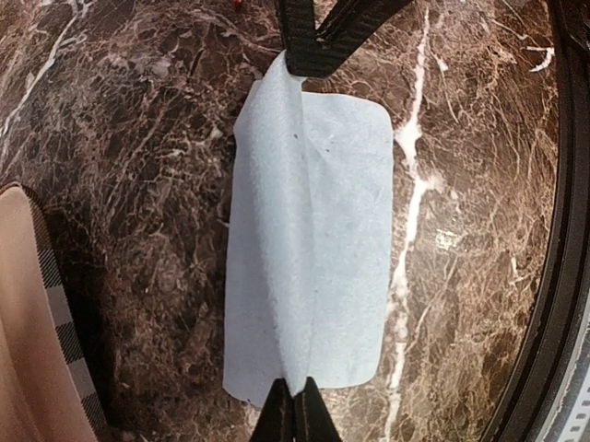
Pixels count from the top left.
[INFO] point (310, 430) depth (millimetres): 62
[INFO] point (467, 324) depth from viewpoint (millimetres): 139
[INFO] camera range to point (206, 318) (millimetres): 133
